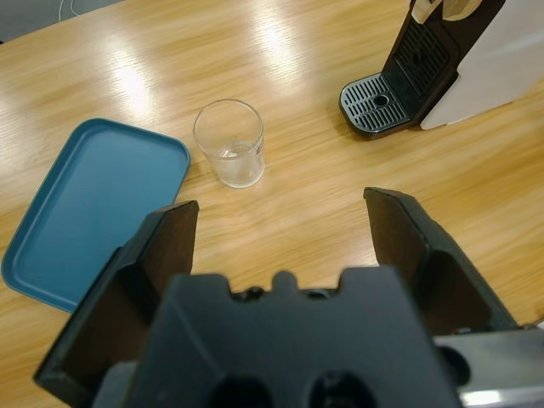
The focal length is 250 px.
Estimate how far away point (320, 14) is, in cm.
41.3
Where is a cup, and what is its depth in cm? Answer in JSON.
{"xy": [227, 131], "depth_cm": 34.2}
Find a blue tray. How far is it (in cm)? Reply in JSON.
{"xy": [116, 172], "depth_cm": 33.6}
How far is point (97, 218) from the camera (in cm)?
31.9
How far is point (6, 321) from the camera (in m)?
0.29
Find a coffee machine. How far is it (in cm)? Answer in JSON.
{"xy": [465, 57], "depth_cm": 23.2}
